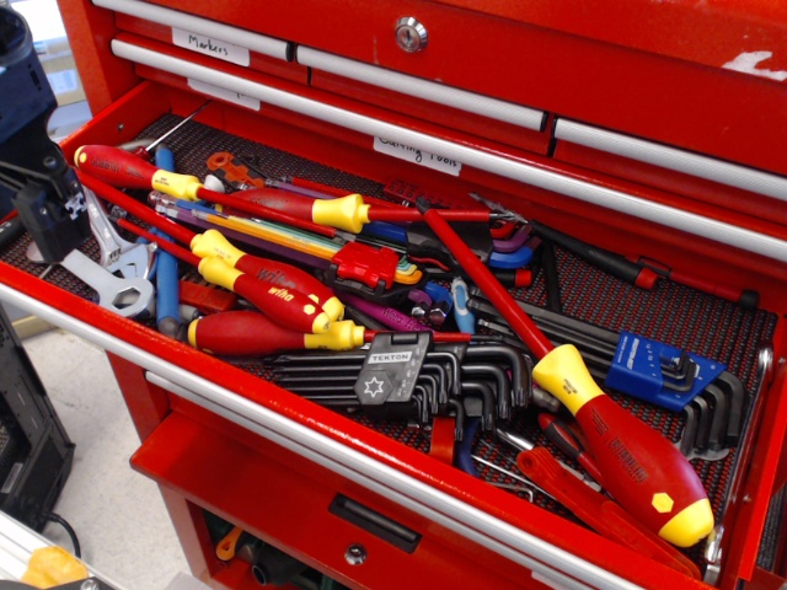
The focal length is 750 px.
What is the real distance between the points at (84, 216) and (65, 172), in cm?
2.1
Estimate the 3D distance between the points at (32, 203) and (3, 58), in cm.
6.4
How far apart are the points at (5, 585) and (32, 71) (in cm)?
21.0
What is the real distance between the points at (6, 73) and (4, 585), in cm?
20.4
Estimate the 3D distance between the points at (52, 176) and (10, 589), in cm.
16.7
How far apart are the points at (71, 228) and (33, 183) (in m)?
0.026
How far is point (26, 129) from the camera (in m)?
0.334
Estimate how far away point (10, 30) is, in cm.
31.9
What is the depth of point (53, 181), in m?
0.321
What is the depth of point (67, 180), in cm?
32.2
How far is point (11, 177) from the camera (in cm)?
32.3
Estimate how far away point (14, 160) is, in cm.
33.0
